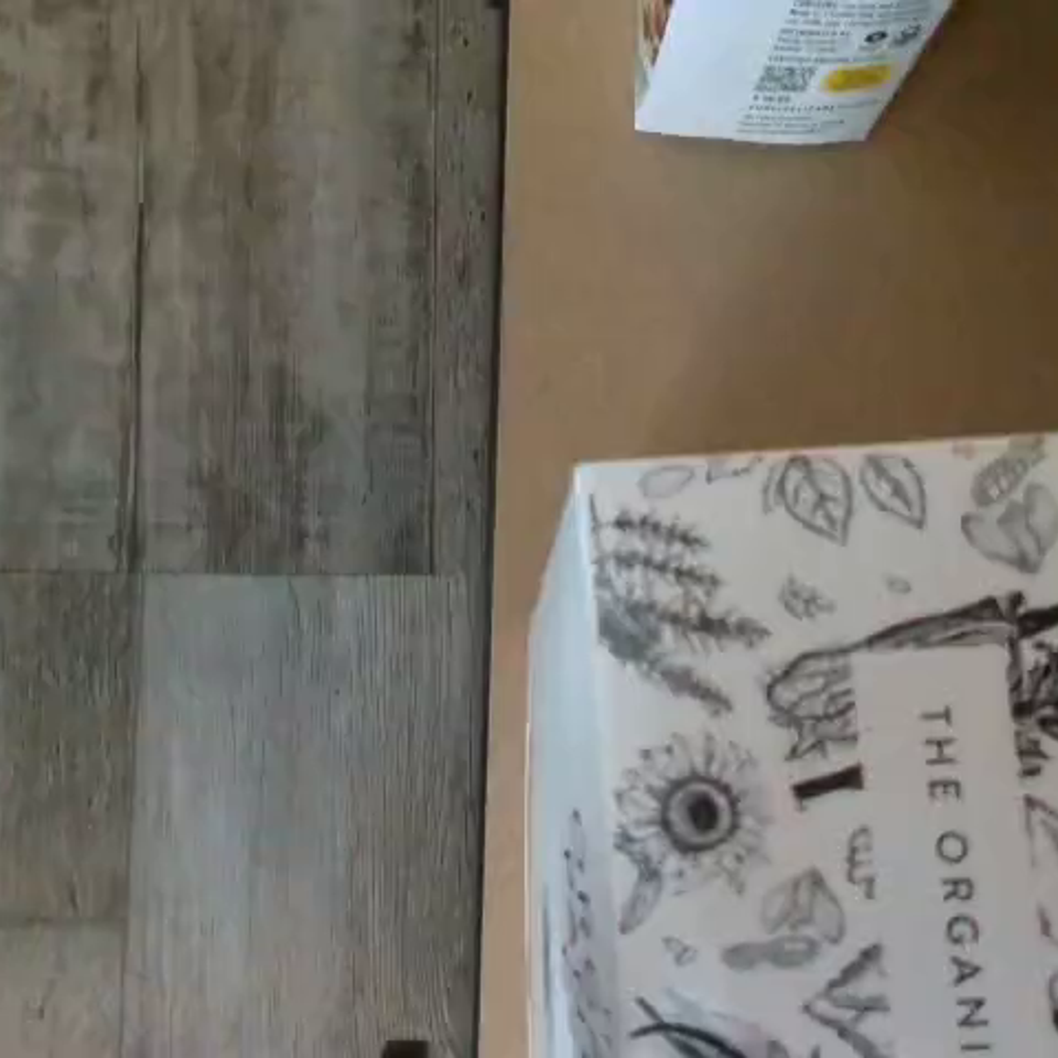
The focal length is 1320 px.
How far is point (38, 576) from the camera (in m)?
0.380
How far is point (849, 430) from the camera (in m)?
0.322
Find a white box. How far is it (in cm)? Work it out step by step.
Pixel: (772, 71)
Edge pixels: (635, 72), (907, 72)
Apparent size = 907 - 635 = 272 px
Physical size ≈ 6.1 cm
Depth = focal length · physical size / apparent size = 1320 · 6.1 / 272 = 29.6 cm
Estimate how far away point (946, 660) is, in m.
0.128
